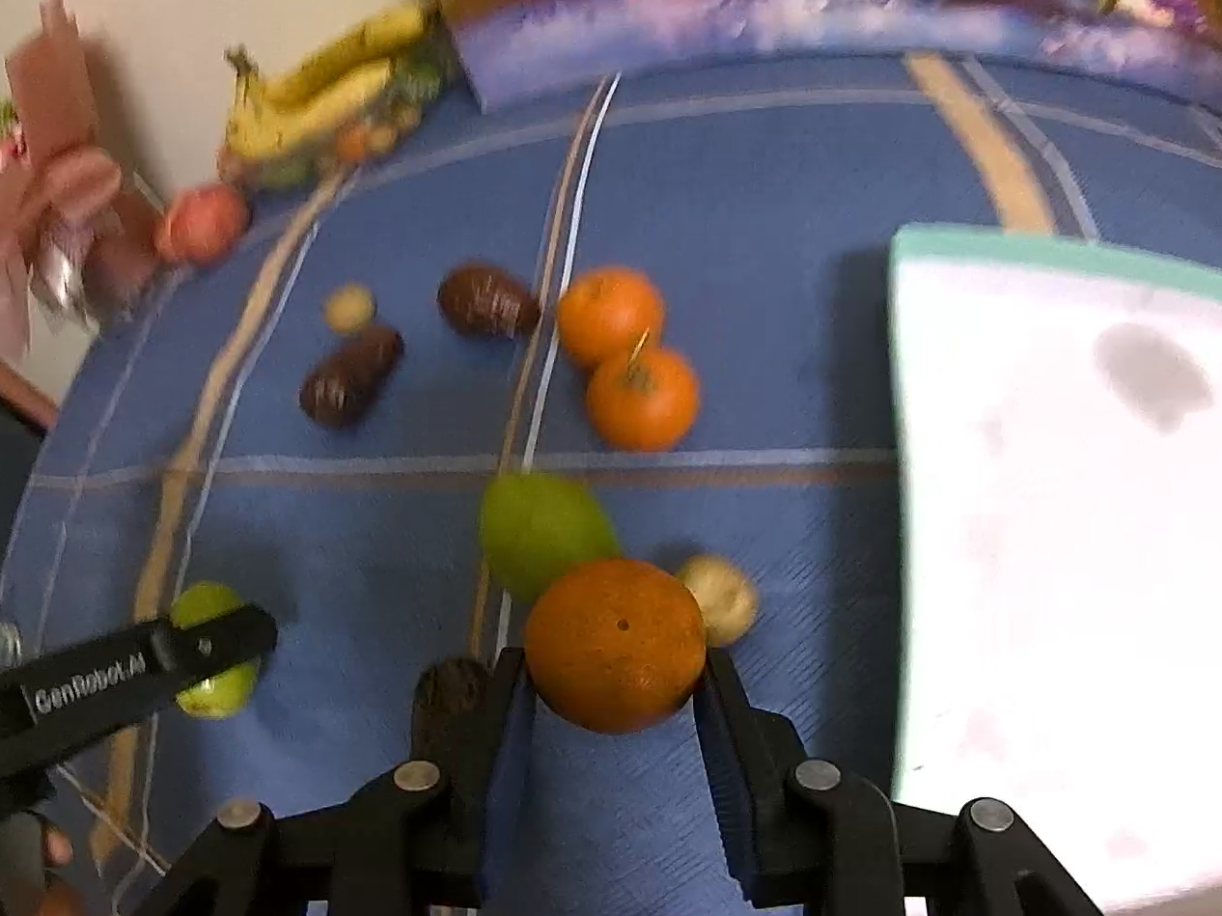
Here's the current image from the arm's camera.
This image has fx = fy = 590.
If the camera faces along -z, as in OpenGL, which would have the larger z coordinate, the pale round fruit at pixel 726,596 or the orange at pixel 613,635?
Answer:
The orange
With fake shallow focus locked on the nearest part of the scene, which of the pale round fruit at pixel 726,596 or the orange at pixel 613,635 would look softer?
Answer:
The pale round fruit
